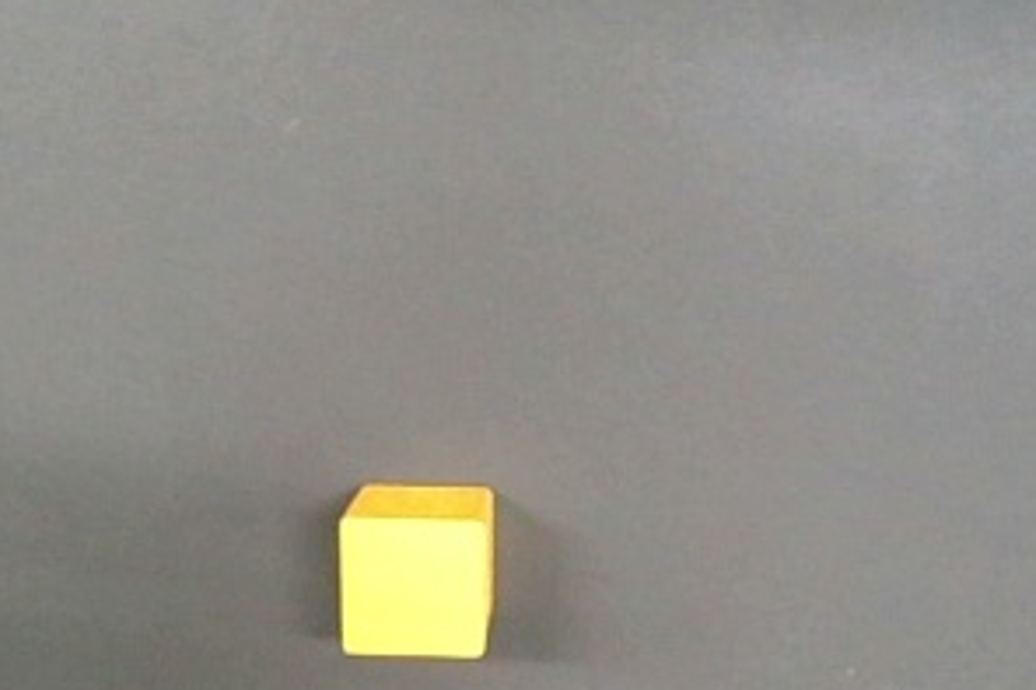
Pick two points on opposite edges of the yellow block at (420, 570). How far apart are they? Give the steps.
True size ≈ 5.2 cm
Edge pixels: (341, 570), (491, 570)
Size in pixels = 491 - 341 = 150 px
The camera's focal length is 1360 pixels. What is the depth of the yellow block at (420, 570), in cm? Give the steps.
Distance = focal length * true size / size in pixels = 1360 * 5.2 / 150 = 47.1 cm
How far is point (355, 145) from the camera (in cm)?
48.6
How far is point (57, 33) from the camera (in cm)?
48.1
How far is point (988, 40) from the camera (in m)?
0.47
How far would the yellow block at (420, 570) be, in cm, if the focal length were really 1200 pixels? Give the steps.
Distance = focal length * true size / size in pixels = 1200 * 5.2 / 150 = 41.6 cm
